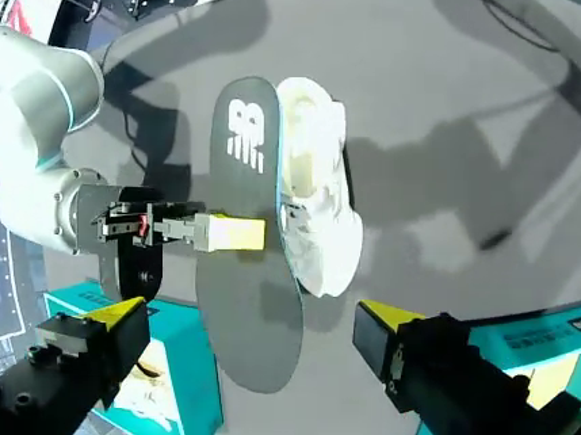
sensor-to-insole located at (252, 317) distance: 0.216 m
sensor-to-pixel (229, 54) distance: 0.441 m
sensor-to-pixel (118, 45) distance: 0.508 m
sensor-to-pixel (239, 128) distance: 0.213 m
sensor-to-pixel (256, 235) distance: 0.209 m
